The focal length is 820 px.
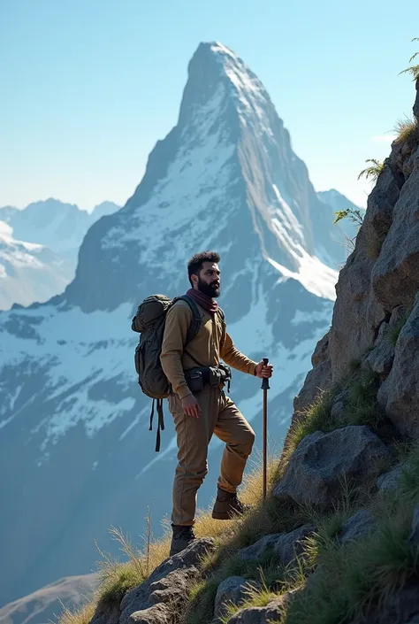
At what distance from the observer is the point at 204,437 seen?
8.47 meters

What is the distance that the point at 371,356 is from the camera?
8.29 meters

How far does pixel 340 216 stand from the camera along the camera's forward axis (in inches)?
434

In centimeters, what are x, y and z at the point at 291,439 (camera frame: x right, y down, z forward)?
(94, 147, 945)

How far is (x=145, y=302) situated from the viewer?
8703 mm

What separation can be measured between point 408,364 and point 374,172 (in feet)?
13.7

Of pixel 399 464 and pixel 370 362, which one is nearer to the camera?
pixel 399 464

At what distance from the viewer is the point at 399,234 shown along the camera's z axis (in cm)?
863

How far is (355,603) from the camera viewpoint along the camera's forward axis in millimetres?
4164

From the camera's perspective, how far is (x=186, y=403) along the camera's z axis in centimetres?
816

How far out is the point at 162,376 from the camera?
8562 millimetres

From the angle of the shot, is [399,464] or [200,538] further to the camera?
[200,538]

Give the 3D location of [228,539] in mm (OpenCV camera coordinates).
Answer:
(179, 2135, 7715)

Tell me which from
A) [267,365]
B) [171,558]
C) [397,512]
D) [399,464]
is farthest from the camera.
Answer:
[267,365]

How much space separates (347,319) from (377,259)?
5.35 feet

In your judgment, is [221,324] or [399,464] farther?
[221,324]

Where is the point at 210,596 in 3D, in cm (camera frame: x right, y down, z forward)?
(1, 227, 657)

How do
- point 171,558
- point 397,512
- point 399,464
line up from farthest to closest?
point 171,558
point 399,464
point 397,512

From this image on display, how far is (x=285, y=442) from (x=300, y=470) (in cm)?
263

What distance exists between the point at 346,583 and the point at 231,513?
455 centimetres

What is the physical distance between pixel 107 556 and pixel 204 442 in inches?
87.4

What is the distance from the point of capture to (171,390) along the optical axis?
8.63 meters

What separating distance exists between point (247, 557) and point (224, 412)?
2.34m
